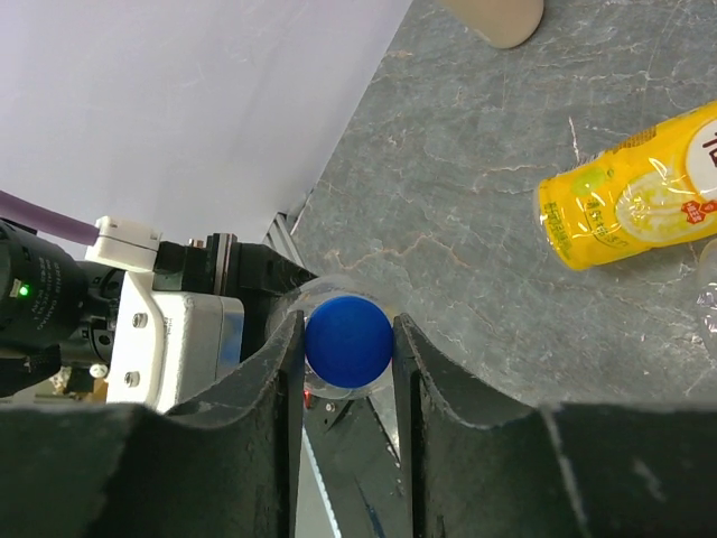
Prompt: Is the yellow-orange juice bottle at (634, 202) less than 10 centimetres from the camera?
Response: no

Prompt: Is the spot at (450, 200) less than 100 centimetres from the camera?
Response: yes

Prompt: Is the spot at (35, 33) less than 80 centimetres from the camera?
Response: yes

